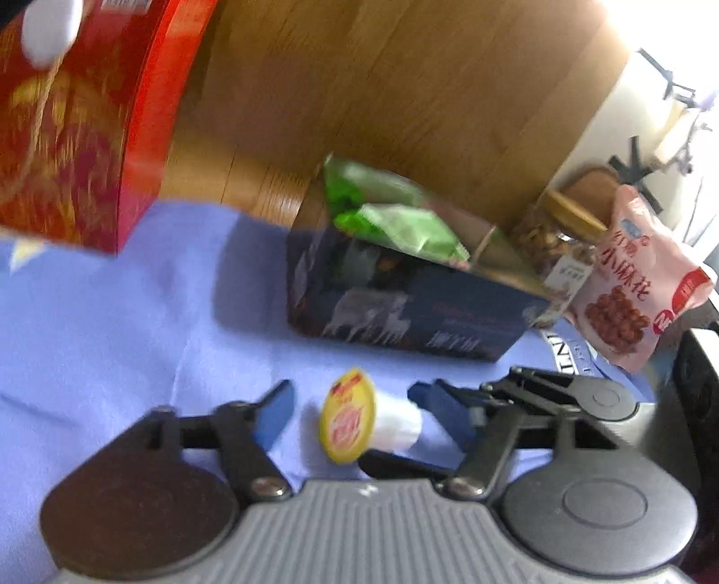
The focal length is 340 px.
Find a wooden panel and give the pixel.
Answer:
(405,90)

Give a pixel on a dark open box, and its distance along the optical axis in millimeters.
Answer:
(405, 310), 212 millimeters

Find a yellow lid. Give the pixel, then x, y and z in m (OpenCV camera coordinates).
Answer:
[348,416], at (-0.008, 0.048, 0.146)

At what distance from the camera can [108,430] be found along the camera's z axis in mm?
111

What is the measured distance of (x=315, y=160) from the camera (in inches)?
11.61

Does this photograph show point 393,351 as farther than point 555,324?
No

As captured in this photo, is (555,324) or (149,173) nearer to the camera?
(149,173)

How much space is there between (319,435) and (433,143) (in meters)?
0.283

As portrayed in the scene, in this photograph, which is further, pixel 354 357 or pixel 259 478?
pixel 354 357

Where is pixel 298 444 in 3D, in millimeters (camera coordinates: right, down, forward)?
(-35, 68, 157)

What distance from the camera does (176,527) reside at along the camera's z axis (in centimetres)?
4.3

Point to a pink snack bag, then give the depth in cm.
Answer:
(638, 288), 35.5 cm

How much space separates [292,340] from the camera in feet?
0.672

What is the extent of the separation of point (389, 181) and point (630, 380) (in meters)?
0.476

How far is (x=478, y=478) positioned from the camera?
0.204ft

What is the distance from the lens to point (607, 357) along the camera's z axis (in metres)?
0.419

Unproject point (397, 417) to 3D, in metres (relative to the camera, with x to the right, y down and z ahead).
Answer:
(0.015, 0.053, 0.157)

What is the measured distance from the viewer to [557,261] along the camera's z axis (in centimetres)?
31.7

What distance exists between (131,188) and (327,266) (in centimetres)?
14.7

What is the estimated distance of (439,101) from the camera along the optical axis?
26.5 cm

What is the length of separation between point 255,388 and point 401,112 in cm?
26.2

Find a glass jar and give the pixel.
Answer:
(553, 234)
